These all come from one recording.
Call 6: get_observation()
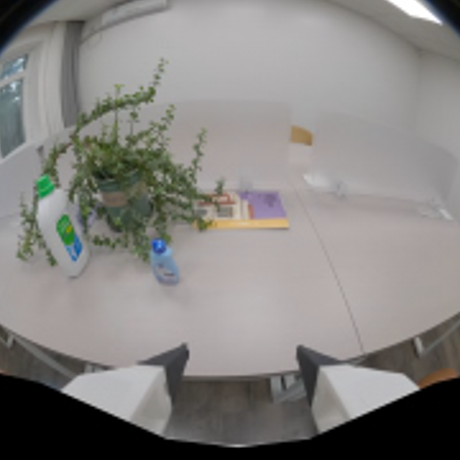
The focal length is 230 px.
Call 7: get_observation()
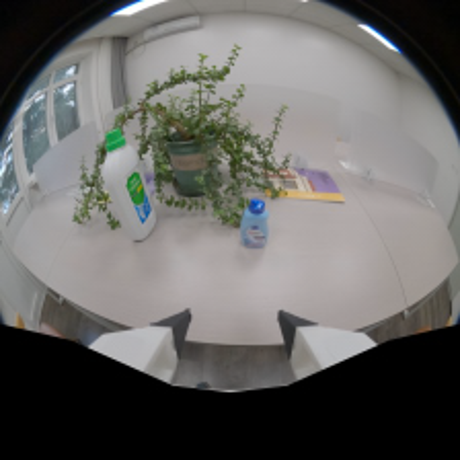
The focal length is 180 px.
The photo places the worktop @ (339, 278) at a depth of 304 mm.
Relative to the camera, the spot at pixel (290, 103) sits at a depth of 441 mm.
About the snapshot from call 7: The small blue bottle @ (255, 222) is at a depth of 314 mm.
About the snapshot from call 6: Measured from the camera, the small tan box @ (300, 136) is 1653 mm away.
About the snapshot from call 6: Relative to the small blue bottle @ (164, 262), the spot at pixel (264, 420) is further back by 331 mm.
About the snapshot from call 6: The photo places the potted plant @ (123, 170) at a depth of 475 mm.
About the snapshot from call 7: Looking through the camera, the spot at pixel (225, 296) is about 298 mm away.
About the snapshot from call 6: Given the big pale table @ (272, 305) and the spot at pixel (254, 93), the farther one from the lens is the spot at pixel (254, 93).
